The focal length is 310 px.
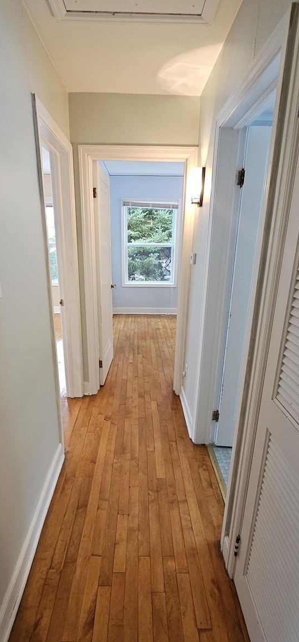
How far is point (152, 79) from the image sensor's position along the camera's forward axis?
6.82 feet

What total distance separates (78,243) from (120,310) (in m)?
3.52

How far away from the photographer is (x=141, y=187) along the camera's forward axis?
5.58m

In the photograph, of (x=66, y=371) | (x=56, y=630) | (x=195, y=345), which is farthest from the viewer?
(x=66, y=371)

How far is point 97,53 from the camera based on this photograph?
179cm

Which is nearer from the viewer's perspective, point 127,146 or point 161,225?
point 127,146

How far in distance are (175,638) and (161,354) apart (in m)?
2.99

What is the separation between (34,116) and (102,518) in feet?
6.78

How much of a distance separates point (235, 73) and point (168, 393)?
239 cm

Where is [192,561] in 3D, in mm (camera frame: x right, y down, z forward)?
(201, 1127, 1390)

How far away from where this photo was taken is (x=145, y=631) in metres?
1.13

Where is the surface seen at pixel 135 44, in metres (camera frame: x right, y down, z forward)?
(-0.08, -1.43, 1.69)

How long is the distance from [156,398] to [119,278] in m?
3.49

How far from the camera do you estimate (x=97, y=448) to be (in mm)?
2168

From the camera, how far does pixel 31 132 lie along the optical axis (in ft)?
4.89

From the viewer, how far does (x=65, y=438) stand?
227 centimetres

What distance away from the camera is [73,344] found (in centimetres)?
266

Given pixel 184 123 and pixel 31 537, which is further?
pixel 184 123

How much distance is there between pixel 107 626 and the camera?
1.14 m

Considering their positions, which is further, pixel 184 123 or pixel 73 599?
pixel 184 123

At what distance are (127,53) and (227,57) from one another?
1.85 feet

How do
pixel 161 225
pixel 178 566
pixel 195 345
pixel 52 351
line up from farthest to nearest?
pixel 161 225, pixel 195 345, pixel 52 351, pixel 178 566

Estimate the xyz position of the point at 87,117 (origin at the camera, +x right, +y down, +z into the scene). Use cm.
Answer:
(-46, -148, 235)
